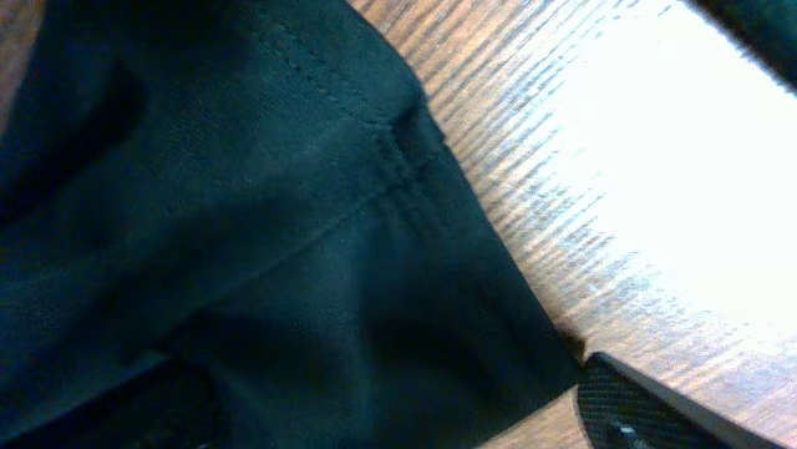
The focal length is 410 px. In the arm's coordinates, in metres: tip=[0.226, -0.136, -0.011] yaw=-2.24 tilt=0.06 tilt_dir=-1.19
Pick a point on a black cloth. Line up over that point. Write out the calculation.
Black cloth: pixel (247, 236)
Where the gripper would land: (394, 370)
Gap right in the image ≈ -0.029 m
Gap up in the image ≈ 0.034 m
Image right, in the arm's axes = (cos(yaw), sin(yaw)) = (cos(-2.24), sin(-2.24)) = (-0.620, -0.784)
Image up, in the arm's axes = (-sin(yaw), cos(yaw)) = (0.784, -0.620)
Move = gap right · image right + gap up · image up = -0.029 · (-0.620, -0.784) + 0.034 · (0.784, -0.620) = (0.045, 0.002) m
Goal = tip + move = (0.226, -0.136) + (0.045, 0.002) = (0.271, -0.134) m
Distance to move = √(0.045² + 0.002²) = 0.045 m
Already lined up (within 0.02 m)? 0.045 ≥ 0.02, so no
